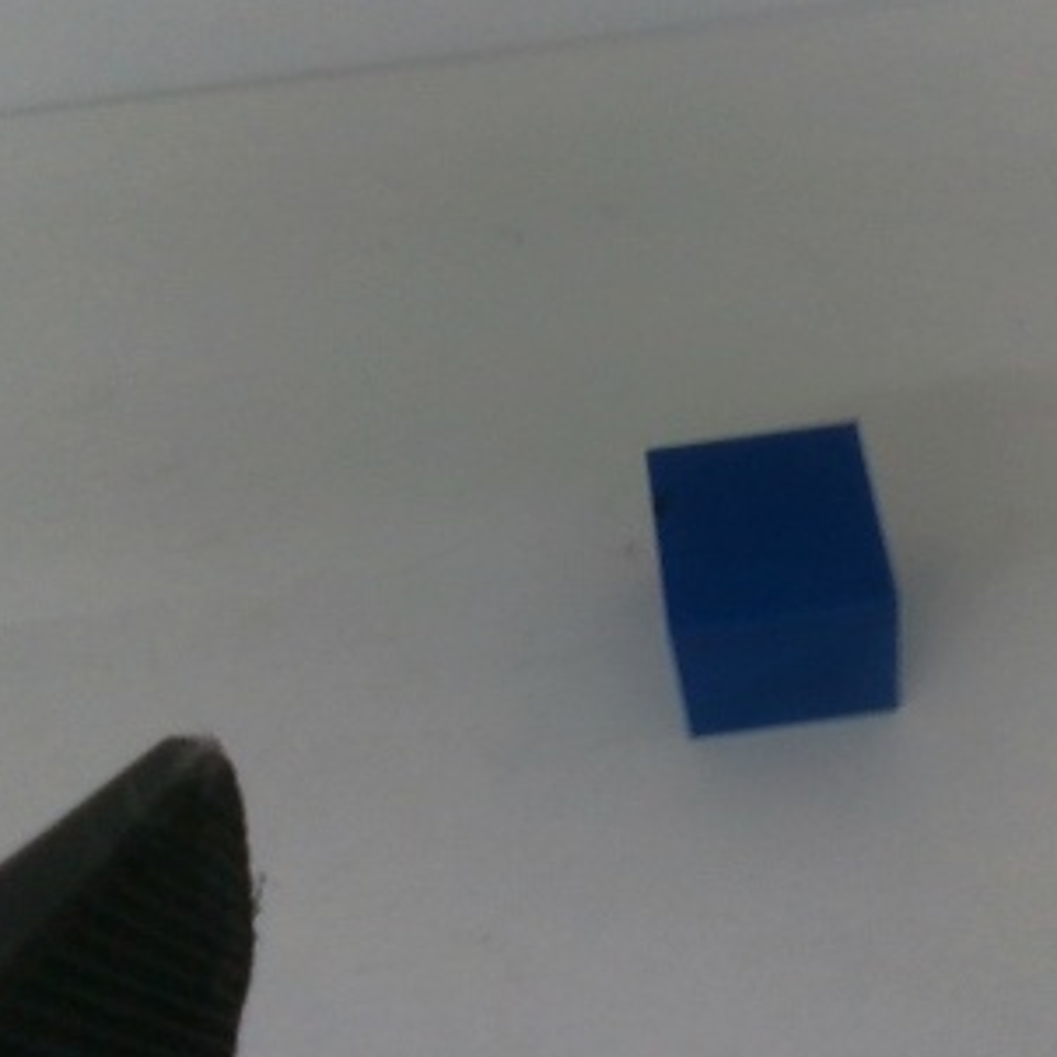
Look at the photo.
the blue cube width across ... 5.0 centimetres
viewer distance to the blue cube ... 34.1 centimetres
